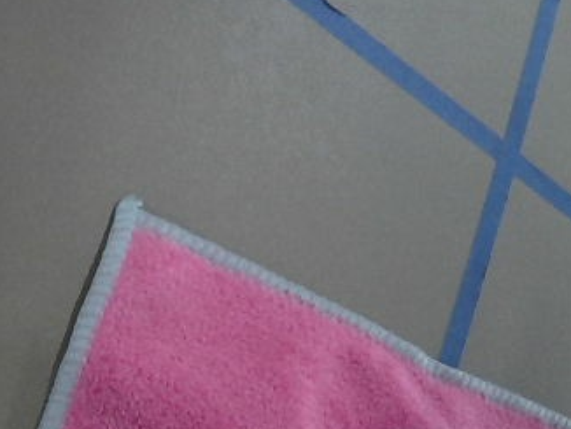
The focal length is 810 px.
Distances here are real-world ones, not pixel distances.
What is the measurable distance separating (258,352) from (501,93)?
15.9cm

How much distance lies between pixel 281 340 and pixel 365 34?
0.393ft

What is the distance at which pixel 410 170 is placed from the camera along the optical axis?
30.6 cm

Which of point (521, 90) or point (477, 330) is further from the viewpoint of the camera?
point (521, 90)

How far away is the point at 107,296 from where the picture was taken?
0.229 meters

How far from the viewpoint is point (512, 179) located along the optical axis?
0.336 metres

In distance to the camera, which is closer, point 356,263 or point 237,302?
point 237,302

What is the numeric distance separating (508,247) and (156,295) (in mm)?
155

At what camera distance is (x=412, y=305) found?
296 millimetres

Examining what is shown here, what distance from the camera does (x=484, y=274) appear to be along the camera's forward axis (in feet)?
1.048

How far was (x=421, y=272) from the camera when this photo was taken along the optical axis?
301mm

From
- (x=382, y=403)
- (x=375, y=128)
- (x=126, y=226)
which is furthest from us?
(x=375, y=128)

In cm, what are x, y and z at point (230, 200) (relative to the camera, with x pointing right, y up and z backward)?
(-1.8, 0.4, -26.0)

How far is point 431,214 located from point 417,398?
0.069 meters

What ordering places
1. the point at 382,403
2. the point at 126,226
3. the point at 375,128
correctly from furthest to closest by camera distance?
1. the point at 375,128
2. the point at 382,403
3. the point at 126,226

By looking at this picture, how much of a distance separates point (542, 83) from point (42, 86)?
0.705 ft

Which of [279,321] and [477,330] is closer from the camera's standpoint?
[279,321]

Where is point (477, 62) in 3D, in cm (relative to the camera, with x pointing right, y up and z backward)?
(7.5, 6.0, -33.5)

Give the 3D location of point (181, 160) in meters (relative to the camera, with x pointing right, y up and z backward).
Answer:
(-0.033, 0.017, -0.253)

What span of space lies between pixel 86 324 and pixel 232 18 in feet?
0.374

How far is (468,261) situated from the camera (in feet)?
1.036

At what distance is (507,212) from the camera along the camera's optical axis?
33.1cm

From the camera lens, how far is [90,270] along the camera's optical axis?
0.231 meters
